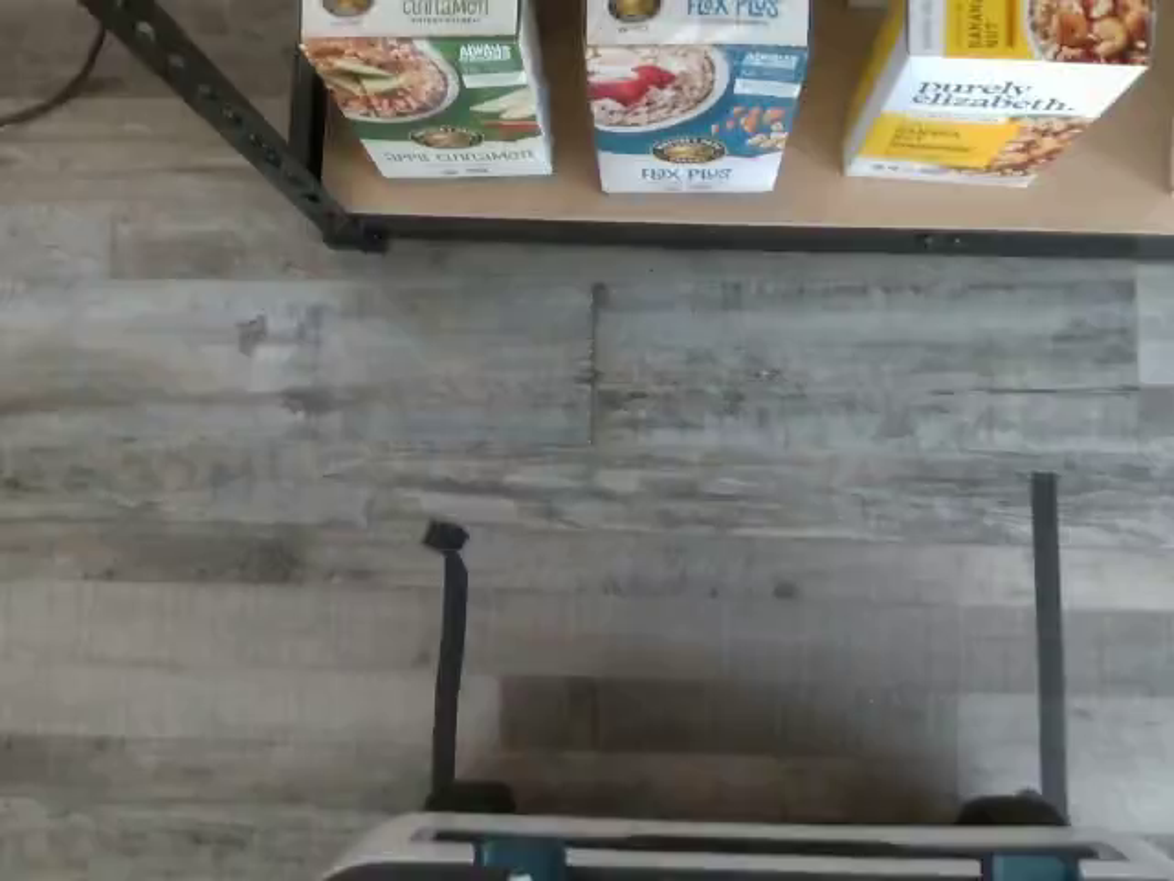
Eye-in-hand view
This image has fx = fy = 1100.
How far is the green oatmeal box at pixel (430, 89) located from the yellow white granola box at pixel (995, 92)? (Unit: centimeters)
33.2 centimeters or so.
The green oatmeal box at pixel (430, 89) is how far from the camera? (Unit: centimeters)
Looks like 66.8 centimeters.
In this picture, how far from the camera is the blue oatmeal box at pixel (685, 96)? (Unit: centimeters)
The camera is 66.5 centimeters from the blue oatmeal box at pixel (685, 96).
